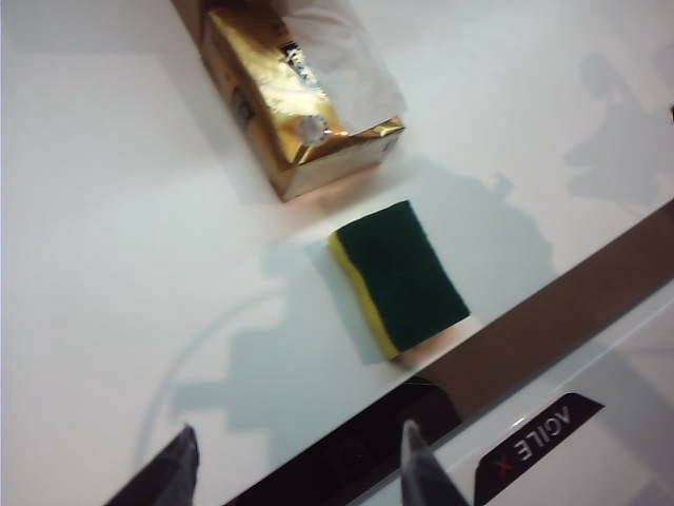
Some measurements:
How much left-right adjustment before the fingers are lined up with the sponge at <411, 300>? Answer in a sentence.
Relative to the jaws, the side-to-side position of the sponge at <411, 300> is 5.5cm to the right.

Is the pointing axis of your fingers within 3.1cm of the tissue pack at <277, 97>? Yes or no?
no

The sponge at <411, 300>: still ahead of the fingertips after they advance 10cm in the direction they face? Yes or no?
yes

